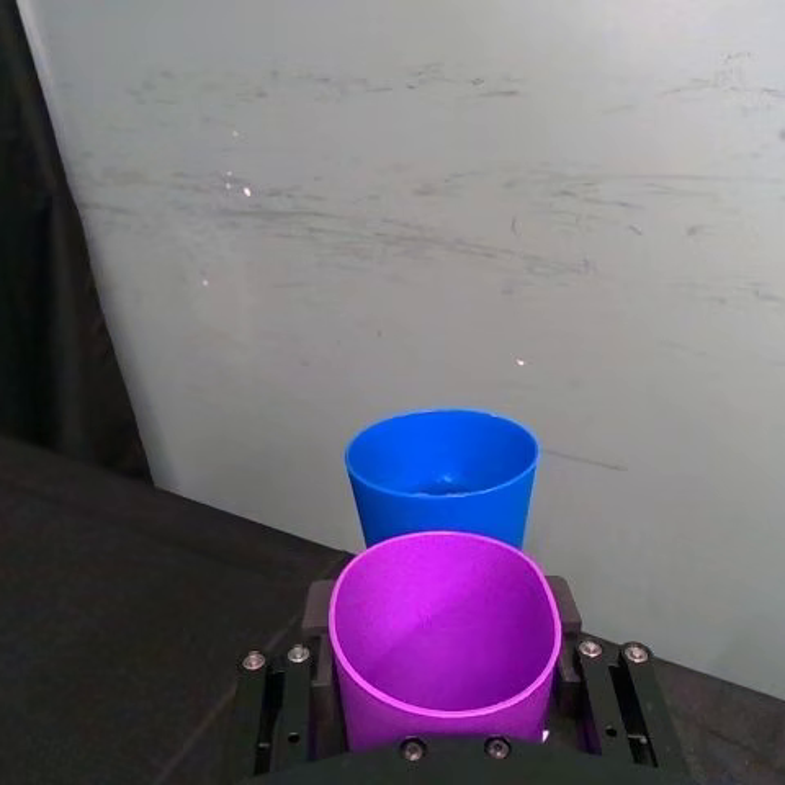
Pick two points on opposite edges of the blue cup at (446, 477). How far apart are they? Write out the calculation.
True size ≈ 5.7 cm
Edges: (348, 476), (533, 478)
Size in pixels = √((533 − 348)² + (478 − 476)²) = 185 px
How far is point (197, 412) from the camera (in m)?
0.90
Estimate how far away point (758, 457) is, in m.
0.54
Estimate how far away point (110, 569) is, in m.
0.42
